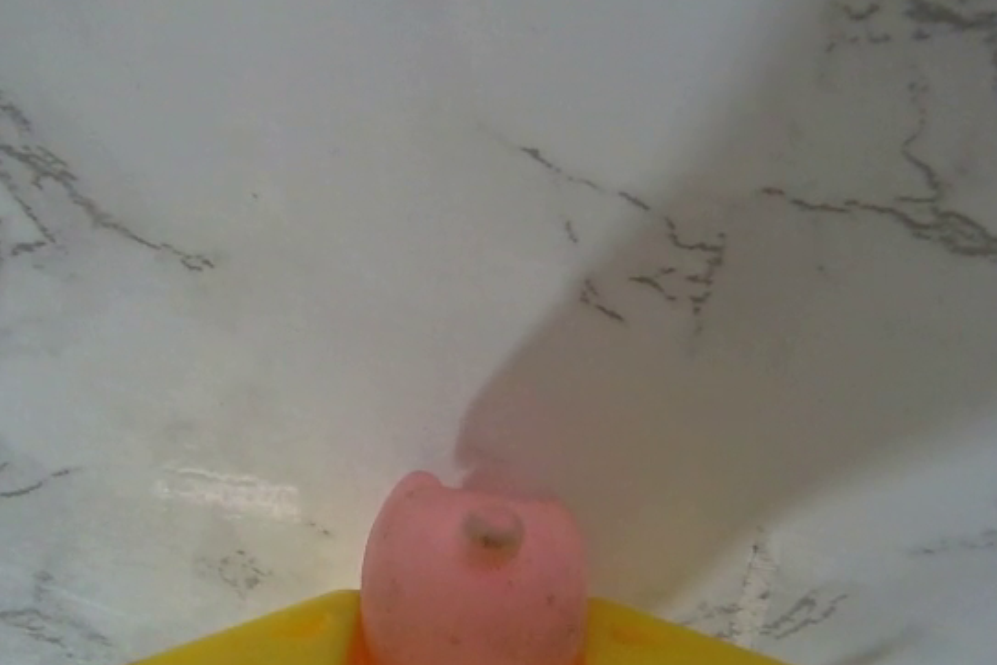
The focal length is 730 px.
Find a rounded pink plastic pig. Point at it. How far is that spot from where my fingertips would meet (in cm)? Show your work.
Where the fingertips would meet: at (466, 632), depth ≈ 9.3 cm
Rounded pink plastic pig: at (472, 577), depth ≈ 7.4 cm
Forward = object depth - fingertip depth = 7.4 - 9.3 = -1.9 cm
Right of the fingertips ≈ 0.0 cm
Down from the fingertips ≈ -1.3 cm
Distance = √(forward² + right² + down²) = √((-1.9)² + 0.0² + (-1.3)²) = 2.3 cm
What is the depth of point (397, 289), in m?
0.089
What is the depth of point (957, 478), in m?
0.090
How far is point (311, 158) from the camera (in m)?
0.086
